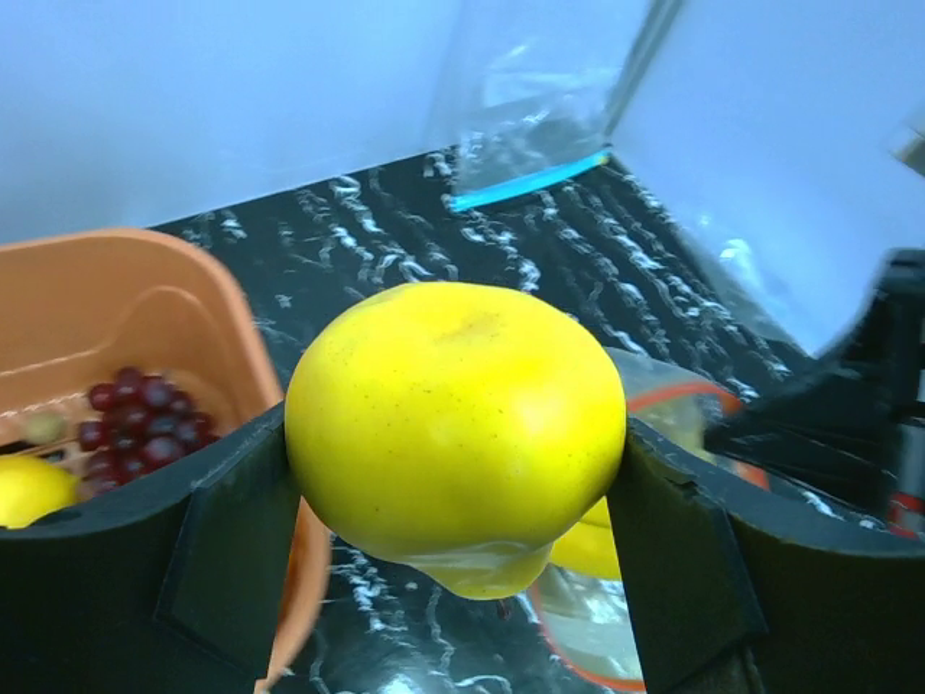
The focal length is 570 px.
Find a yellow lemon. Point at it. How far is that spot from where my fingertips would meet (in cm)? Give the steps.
Where the fingertips would meet: pixel (457, 425), depth ≈ 14.9 cm
Yellow lemon: pixel (457, 412), depth ≈ 10.1 cm
Forward = object depth - fingertip depth = 10.1 - 14.9 = -4.8 cm
Right of the fingertips ≈ 0.1 cm
Down from the fingertips ≈ -0.8 cm
Straight-line distance = sqrt(forward^2 + right^2 + down^2) = sqrt((-4.8)^2 + 0.1^2 + (-0.8)^2) = 4.9 cm
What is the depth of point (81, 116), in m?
0.424
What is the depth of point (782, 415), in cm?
25.3
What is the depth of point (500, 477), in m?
0.100
